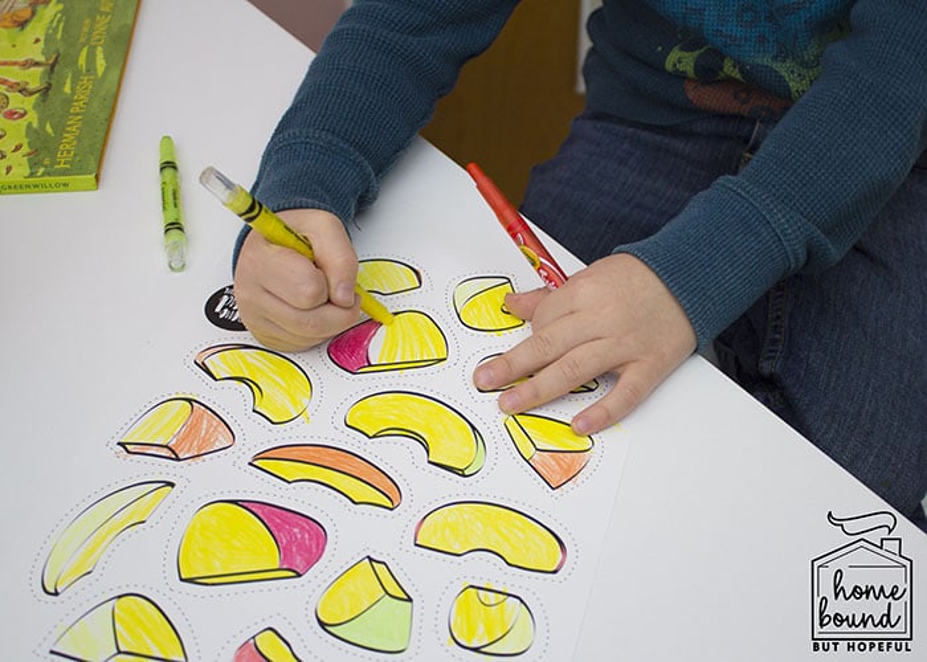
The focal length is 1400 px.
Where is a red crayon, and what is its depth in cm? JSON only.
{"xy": [518, 229], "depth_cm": 74.0}
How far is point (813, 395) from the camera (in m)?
0.829
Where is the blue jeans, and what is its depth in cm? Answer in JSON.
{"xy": [804, 319], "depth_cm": 85.1}
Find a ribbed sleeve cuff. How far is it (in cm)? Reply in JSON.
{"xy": [718, 254], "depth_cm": 73.7}
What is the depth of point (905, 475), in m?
0.832
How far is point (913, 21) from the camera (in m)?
0.790
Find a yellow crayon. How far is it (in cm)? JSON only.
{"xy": [277, 231], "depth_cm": 70.9}
